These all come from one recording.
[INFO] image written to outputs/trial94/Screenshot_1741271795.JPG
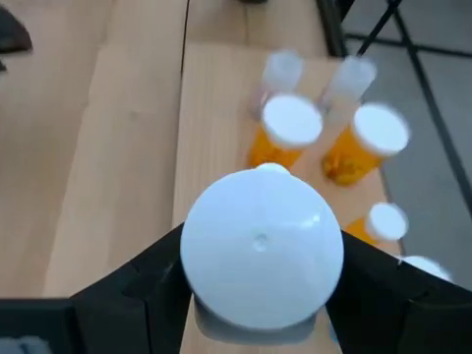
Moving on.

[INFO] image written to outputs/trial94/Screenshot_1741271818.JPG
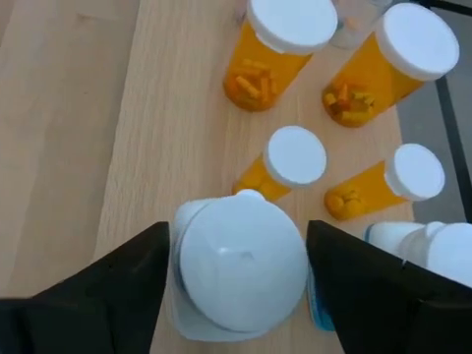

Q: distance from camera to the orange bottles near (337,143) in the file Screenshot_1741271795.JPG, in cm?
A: 28.0
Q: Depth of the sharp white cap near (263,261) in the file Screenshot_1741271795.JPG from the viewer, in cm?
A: 7.3
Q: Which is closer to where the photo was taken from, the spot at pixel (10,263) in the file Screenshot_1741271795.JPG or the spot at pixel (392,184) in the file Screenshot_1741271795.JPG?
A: spot at pixel (10,263) in the file Screenshot_1741271795.JPG
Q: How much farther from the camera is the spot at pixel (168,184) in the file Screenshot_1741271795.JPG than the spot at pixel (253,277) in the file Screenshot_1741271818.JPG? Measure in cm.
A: 22.3
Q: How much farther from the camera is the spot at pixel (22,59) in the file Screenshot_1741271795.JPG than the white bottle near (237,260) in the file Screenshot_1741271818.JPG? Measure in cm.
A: 25.4
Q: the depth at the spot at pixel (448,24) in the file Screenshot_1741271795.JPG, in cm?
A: 215.7
